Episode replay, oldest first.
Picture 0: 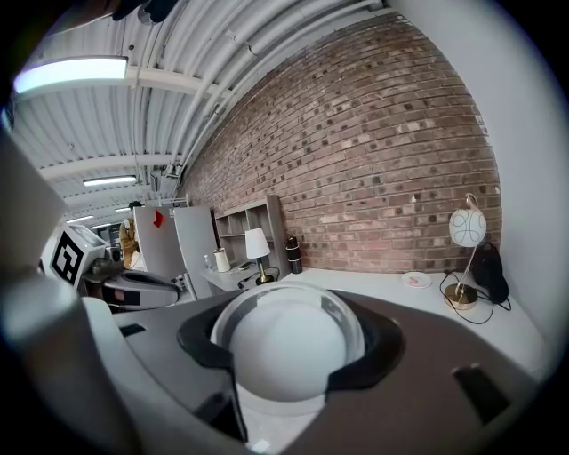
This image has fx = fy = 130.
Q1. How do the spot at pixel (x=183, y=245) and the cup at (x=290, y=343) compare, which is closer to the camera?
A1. The cup at (x=290, y=343)

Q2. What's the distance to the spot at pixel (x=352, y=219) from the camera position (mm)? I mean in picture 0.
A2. 728 millimetres

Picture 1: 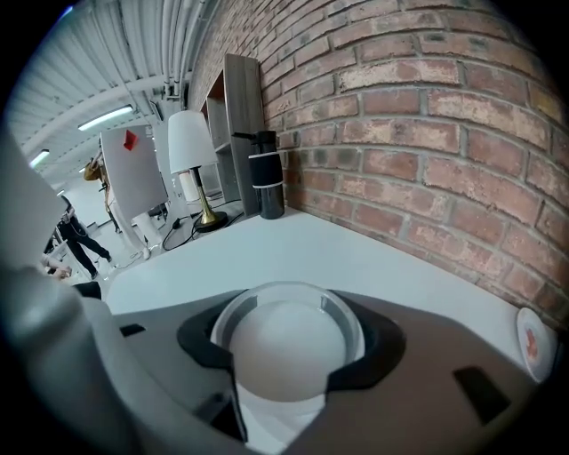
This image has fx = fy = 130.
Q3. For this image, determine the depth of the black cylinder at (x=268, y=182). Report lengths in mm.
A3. 353 millimetres

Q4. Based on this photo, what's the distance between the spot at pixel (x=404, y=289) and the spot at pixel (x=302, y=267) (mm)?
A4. 178 millimetres

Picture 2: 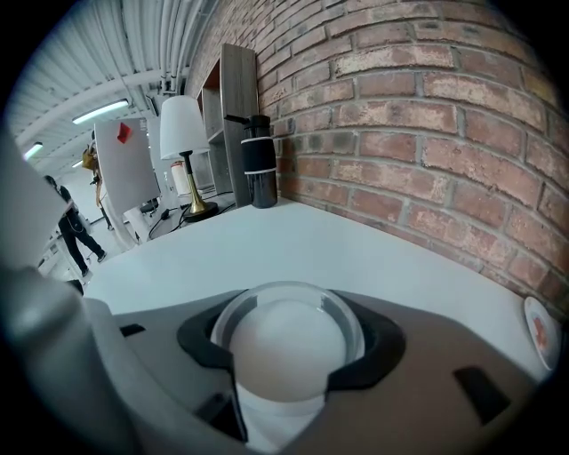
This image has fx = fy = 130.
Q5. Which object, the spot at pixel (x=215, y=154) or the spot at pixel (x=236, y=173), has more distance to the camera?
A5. The spot at pixel (x=215, y=154)

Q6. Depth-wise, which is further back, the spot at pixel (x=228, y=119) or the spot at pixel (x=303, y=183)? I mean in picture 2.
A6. The spot at pixel (x=303, y=183)

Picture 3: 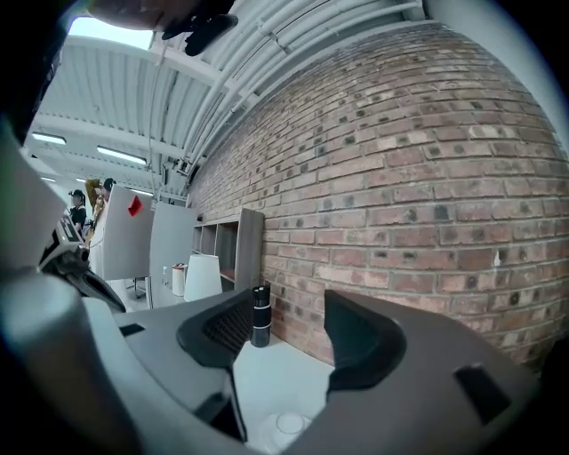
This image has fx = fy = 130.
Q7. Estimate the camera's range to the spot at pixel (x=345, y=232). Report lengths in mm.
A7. 403 millimetres

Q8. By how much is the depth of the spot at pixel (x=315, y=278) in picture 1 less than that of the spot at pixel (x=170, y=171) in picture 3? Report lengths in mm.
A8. 2451 millimetres

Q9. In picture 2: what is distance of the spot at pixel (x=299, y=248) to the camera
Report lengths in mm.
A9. 226 millimetres

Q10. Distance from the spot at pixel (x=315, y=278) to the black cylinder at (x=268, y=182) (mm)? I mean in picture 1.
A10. 267 millimetres

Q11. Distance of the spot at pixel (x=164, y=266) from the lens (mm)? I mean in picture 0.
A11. 1264 millimetres

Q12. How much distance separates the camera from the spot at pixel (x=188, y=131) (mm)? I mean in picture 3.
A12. 1772 millimetres

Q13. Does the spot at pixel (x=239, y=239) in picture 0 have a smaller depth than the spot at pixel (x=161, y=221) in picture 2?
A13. No

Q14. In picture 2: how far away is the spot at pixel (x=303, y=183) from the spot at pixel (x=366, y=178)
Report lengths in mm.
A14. 181 millimetres

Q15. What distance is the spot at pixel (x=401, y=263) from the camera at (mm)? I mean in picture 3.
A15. 284 millimetres

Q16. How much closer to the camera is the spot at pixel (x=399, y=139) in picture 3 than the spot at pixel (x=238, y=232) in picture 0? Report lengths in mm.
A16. 1043 millimetres

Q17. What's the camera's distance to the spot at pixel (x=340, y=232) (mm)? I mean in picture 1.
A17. 323 millimetres

